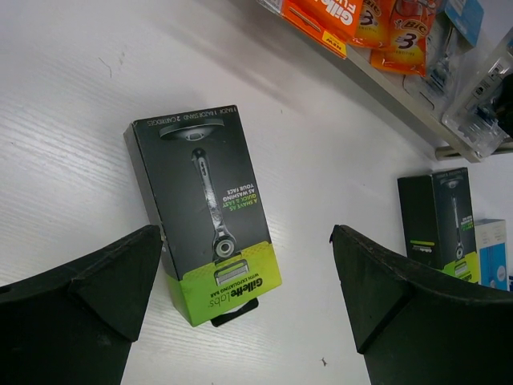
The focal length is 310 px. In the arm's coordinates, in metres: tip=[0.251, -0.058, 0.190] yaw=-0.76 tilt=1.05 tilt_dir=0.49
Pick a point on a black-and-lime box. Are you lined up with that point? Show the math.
Black-and-lime box: at (191, 160)
Spot straight below the gripper: (177, 227)
Offset right in the picture ≈ 0.011 m
Offset up in the picture ≈ 0.056 m
Picture right, in the arm's axes = (cos(yaw), sin(yaw)) = (cos(-0.76), sin(-0.76)) = (0.725, -0.689)
Picture up, in the arm's axes = (-sin(yaw), cos(yaw)) = (0.689, 0.725)
Move = offset right * picture right + offset up * picture up = 0.011 * (0.725, -0.689) + 0.056 * (0.689, 0.725) = (0.047, 0.033) m
Target = tip + move = (0.251, -0.058) + (0.047, 0.033) = (0.298, -0.025) m
Length of the move = sqrt(0.047^2 + 0.033^2) = 0.057 m
Lined up (within 0.02 m)? 0.057 >= 0.02, so no
